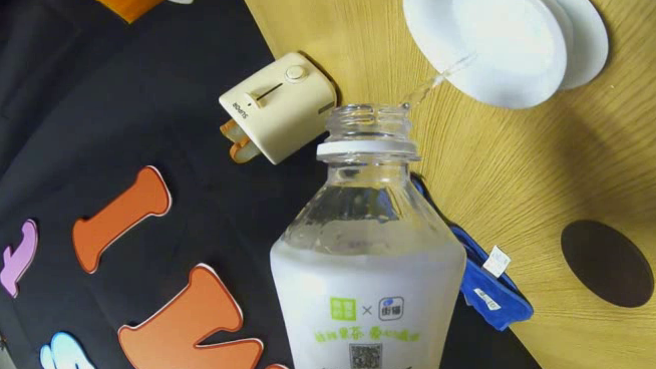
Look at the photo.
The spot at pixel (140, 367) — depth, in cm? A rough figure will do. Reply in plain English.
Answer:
Looking through the camera, the spot at pixel (140, 367) is about 45 centimeters away.
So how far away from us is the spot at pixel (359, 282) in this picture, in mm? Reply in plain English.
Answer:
The z-distance from the camera to the spot at pixel (359, 282) is 68 millimeters.
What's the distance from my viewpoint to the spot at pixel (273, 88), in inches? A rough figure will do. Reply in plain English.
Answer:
From the viewpoint of this photo, the spot at pixel (273, 88) is 16 inches away.
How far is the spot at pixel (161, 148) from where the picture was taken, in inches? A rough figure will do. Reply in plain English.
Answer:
The distance between the lens and the spot at pixel (161, 148) is 21 inches.
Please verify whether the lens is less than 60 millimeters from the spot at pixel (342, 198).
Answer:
no
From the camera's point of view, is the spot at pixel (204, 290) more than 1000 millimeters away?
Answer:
no
